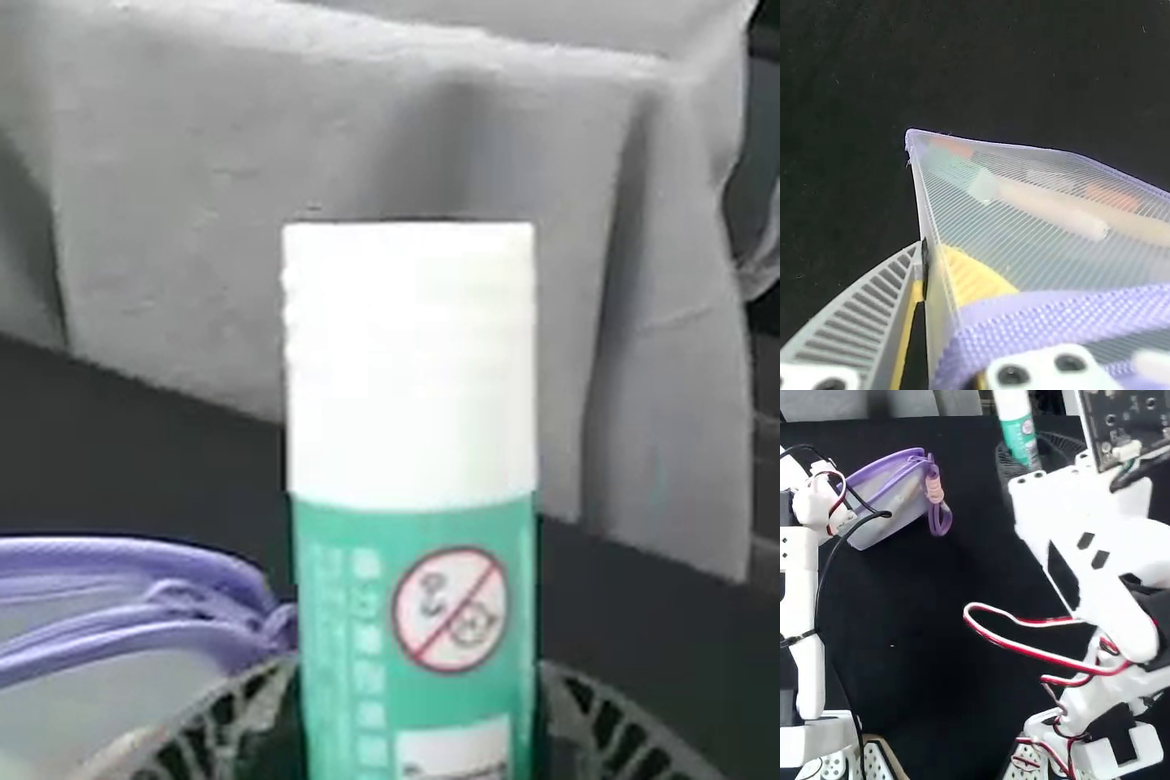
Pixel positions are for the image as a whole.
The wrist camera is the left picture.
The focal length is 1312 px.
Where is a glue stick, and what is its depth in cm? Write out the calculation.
Pixel: (412, 670)
Opposite edges: (302, 707), (536, 707)
Size in pixels = 536 − 302 = 234 px
True size ≈ 2.2 cm
Depth = focal length × true size / size in pixels = 1312 × 2.2 / 234 = 12.3 cm
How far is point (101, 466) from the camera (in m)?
0.583
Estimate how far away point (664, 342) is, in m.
0.633
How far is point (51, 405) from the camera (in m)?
0.608
